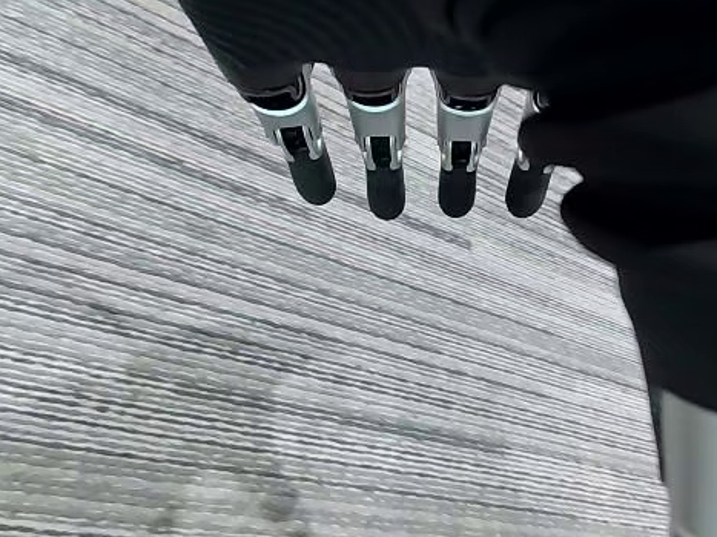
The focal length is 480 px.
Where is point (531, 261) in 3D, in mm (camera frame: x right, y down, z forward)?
(196, -8, 527)

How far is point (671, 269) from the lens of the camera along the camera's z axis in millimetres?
54

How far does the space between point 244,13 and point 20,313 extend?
0.276 metres

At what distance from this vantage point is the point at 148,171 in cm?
36.7

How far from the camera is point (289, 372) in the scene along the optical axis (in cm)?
34.5

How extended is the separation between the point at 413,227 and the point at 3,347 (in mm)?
317

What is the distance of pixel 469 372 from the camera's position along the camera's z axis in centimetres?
41.8

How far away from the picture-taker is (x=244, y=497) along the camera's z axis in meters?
0.294

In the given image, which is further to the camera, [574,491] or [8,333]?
[574,491]

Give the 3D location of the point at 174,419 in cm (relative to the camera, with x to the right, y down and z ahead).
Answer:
(-11.0, 9.2, 29.8)

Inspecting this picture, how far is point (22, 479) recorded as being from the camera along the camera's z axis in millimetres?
254

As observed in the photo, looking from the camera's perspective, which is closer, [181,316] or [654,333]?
[654,333]

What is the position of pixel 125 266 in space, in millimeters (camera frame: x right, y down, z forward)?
(-147, 0, 329)

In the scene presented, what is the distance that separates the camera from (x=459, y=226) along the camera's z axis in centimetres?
49.8

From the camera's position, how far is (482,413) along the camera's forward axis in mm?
403

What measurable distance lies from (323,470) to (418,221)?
252mm

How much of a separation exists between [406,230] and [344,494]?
243 millimetres

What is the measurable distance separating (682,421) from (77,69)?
43.1 cm

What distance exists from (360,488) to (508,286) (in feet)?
0.868

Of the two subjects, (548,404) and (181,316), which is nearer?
(181,316)

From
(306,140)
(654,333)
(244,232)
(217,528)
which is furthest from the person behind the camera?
(244,232)

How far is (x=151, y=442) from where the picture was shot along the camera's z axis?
0.286 metres

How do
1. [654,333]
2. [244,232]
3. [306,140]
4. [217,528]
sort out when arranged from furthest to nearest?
[244,232] > [217,528] > [306,140] > [654,333]
